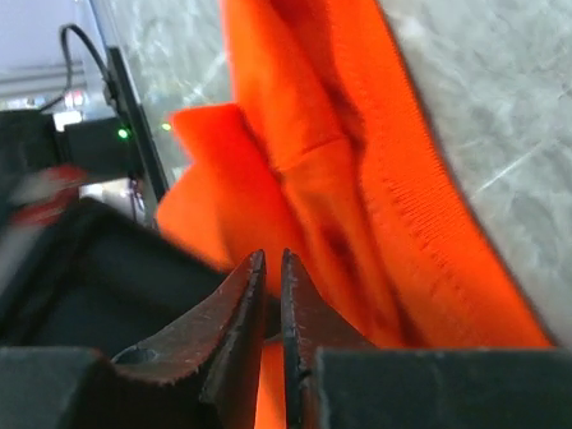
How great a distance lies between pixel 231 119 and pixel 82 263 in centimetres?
7.2

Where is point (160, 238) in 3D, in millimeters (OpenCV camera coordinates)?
(-42, 8, 169)

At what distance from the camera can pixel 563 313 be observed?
0.365ft

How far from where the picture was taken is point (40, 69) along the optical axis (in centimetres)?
74.8

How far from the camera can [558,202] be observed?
4.16 inches

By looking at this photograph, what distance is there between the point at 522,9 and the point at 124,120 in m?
0.435

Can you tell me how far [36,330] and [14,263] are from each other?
0.023m

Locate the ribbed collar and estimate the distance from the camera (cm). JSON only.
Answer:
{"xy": [407, 216], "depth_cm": 14.0}

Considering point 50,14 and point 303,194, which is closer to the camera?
point 303,194

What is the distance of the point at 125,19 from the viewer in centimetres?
45.1

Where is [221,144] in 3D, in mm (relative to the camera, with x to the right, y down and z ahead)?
(-23, -25, 178)

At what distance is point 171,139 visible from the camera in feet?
1.309

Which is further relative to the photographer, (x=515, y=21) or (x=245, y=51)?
(x=245, y=51)

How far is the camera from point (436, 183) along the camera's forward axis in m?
0.134

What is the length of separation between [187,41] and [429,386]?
0.306 meters

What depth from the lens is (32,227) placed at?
14.2 cm

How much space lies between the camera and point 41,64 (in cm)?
75.7

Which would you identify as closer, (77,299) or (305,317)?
(305,317)
